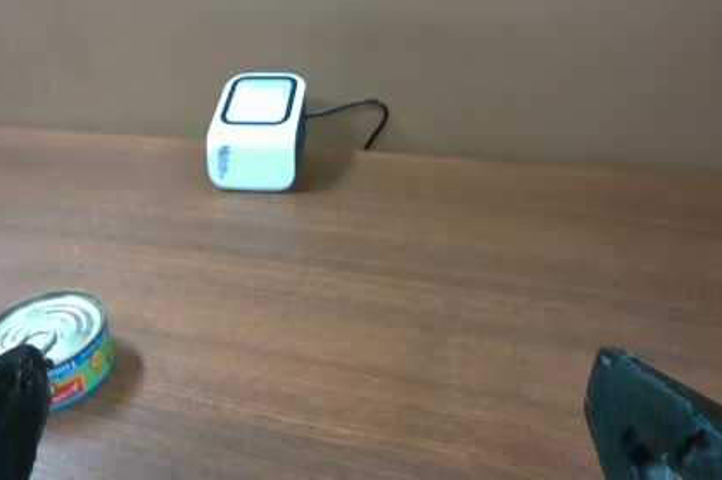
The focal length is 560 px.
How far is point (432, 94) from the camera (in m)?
0.614
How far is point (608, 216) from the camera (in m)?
0.494
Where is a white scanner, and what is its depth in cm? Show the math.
Position in the image: (256, 132)
Opposite edges: (208, 132), (304, 132)
Span in pixels = 304 − 208 = 96 px
Real span ≈ 9.6 cm
Distance = focal length × real span / span in pixels = 560 × 9.6 / 96 = 56.0 cm
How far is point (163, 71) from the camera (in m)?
0.687
